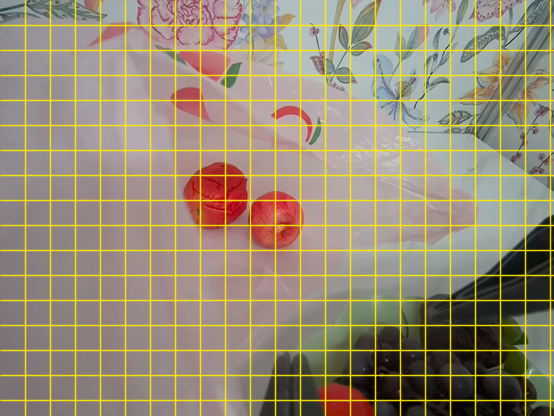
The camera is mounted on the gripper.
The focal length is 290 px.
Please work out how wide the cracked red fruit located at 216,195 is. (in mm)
Somewhere near 67mm.
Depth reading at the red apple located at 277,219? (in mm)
Roughly 302mm from the viewpoint.
